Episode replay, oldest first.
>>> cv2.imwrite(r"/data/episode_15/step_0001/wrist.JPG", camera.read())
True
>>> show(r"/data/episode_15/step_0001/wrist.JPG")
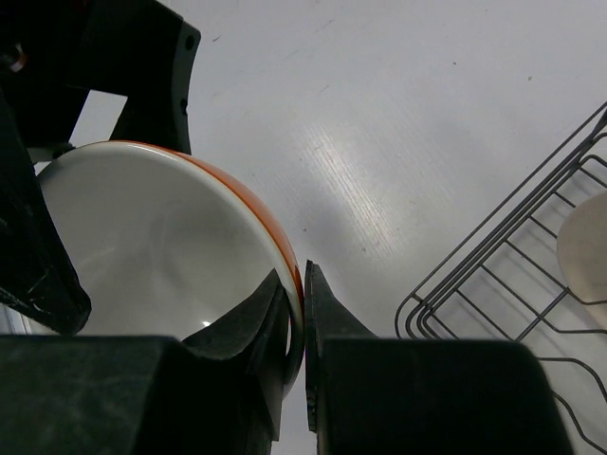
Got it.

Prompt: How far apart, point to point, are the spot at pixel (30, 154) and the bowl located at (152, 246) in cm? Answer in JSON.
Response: {"value_cm": 7.2}

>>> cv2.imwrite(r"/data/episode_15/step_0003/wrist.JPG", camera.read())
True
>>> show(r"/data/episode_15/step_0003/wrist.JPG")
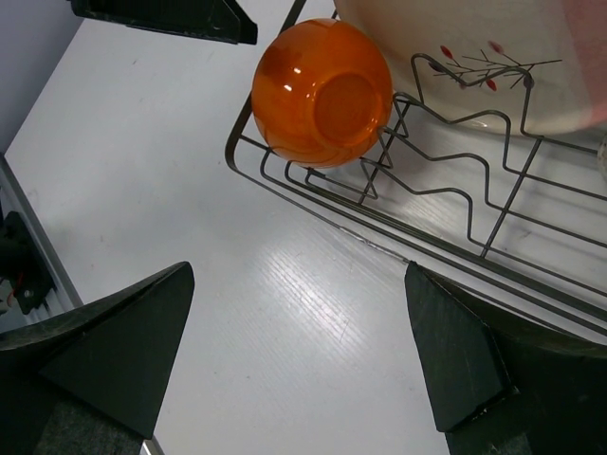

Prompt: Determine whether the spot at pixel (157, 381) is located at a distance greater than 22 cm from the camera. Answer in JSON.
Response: {"value": false}

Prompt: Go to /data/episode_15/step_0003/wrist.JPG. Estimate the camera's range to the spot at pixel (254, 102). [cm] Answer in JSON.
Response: {"value_cm": 28.6}

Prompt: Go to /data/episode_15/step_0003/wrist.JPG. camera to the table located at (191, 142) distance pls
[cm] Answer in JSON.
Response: {"value_cm": 48.3}

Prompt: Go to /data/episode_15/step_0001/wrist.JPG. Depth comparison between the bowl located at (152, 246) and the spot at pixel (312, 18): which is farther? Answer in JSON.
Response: {"value": "spot at pixel (312, 18)"}

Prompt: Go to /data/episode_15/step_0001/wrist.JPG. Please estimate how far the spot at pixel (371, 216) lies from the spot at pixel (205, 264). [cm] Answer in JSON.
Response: {"value_cm": 22.8}

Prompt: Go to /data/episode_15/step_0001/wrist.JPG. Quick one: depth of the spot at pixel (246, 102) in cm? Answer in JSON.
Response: {"value_cm": 43.6}

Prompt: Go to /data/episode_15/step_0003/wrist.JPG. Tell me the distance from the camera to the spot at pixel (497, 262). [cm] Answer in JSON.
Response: {"value_cm": 29.0}

